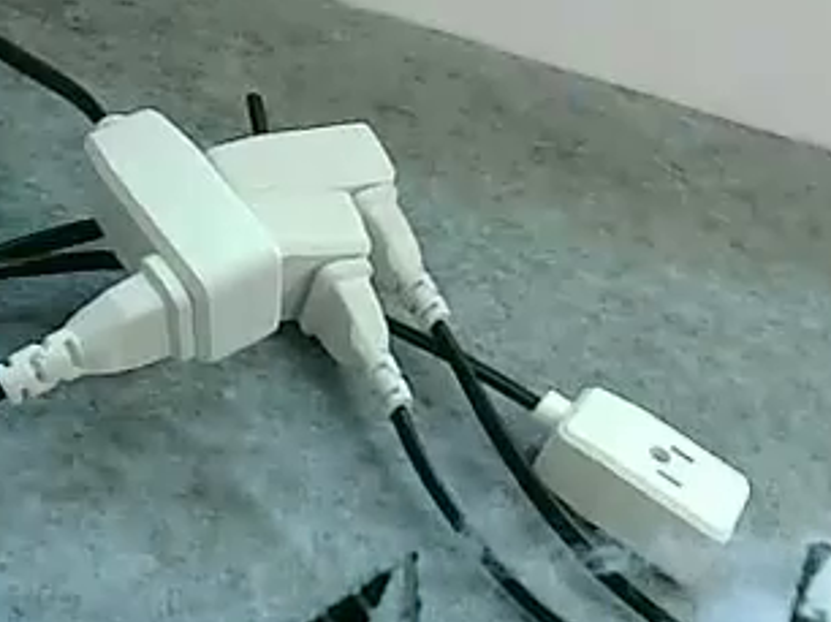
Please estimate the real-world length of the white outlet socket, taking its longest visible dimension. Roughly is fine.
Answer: ~5 centimeters
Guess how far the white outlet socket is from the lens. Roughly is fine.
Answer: ~29 centimeters
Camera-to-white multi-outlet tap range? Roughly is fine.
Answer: ~25 centimeters
